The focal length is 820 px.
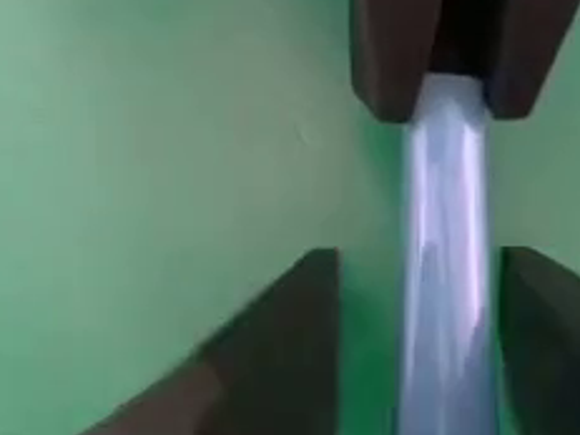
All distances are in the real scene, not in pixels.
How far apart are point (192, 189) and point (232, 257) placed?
0.46 inches

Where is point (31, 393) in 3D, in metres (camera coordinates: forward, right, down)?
(0.122, -0.036, 0.025)

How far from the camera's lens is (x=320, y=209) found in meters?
0.12

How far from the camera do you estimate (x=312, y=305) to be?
8.7 cm

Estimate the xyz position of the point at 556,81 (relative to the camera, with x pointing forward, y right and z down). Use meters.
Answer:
(0.117, 0.040, -0.020)

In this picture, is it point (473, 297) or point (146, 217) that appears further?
point (146, 217)

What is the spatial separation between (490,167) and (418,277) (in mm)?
31

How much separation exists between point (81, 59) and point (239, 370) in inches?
2.79

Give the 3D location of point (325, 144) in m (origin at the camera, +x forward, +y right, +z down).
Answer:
(0.120, 0.005, -0.011)

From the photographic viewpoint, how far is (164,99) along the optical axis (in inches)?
4.85

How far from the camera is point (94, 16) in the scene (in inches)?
4.94

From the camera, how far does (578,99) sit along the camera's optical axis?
0.383ft

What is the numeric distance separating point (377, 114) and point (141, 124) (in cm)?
4.3

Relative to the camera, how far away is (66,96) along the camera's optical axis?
12.5cm

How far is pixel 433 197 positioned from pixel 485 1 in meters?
0.02

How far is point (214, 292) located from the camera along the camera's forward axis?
0.394 ft

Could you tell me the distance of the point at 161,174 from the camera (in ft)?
0.40

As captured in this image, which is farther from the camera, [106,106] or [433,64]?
[106,106]

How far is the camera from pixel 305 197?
120mm

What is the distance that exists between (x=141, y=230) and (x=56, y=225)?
0.01m

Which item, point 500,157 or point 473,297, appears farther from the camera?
point 500,157
